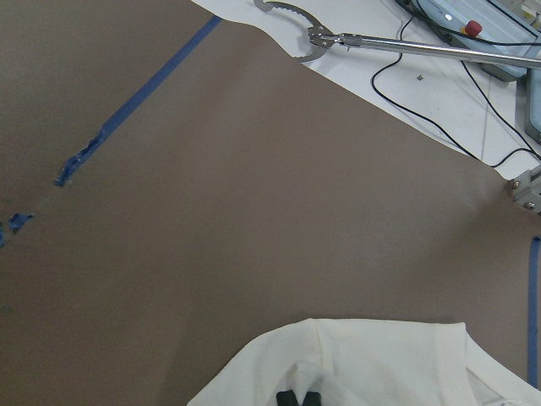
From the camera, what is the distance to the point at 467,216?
388 mm

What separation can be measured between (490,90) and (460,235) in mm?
485

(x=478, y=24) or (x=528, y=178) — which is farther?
(x=478, y=24)

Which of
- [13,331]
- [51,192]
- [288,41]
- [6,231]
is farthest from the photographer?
[288,41]

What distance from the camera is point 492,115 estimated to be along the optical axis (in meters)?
0.685

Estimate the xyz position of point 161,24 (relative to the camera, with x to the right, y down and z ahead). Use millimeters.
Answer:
(-109, -178, 388)

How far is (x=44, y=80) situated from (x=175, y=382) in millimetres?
255

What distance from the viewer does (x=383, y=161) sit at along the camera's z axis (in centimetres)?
39.0

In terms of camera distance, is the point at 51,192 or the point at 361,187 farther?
the point at 361,187

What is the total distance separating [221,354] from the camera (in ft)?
0.839

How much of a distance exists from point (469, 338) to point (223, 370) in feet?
0.671

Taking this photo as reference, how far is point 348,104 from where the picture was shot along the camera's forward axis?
1.367 feet

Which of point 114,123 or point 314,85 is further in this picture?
point 314,85

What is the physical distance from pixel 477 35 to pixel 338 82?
1.146 ft

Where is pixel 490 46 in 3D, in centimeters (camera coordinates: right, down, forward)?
(41.5, -29.9, 74.0)

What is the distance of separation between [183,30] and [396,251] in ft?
0.970

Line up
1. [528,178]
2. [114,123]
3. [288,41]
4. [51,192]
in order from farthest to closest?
[288,41] > [528,178] > [114,123] > [51,192]

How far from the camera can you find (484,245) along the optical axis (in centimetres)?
37.7

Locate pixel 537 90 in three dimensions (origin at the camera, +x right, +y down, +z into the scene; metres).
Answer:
(0.491, -0.211, 0.721)

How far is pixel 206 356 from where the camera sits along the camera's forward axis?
253mm

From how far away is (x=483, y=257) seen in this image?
369 millimetres

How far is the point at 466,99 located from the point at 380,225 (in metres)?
0.460

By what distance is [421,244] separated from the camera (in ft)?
1.160
